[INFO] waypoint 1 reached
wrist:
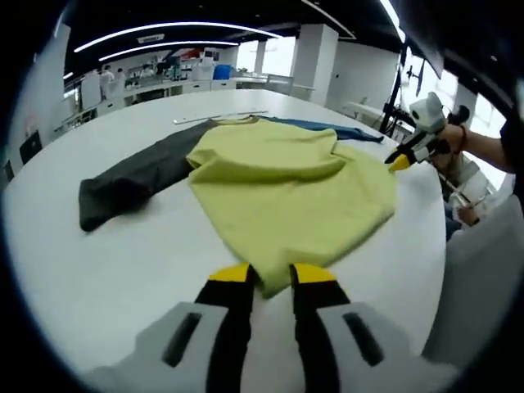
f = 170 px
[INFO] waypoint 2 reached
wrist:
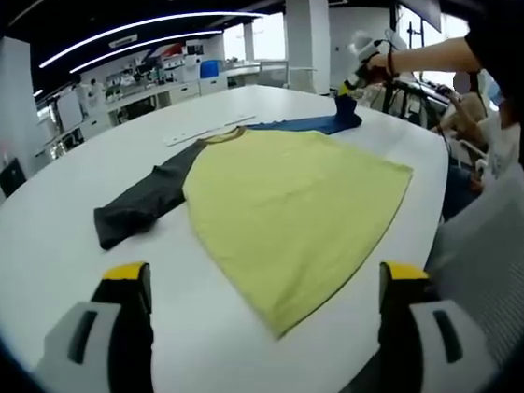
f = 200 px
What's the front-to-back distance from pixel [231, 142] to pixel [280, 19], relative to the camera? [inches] Roughly 143.2 inches
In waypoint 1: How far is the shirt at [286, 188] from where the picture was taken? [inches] Roughly 8.2 inches
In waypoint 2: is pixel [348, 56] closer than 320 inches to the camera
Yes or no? Yes
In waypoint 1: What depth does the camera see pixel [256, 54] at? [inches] Roughly 198.9 inches
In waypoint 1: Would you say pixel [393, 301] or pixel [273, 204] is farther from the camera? Pixel [273, 204]
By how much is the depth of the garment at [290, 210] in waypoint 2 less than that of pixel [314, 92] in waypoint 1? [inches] 139.5 inches
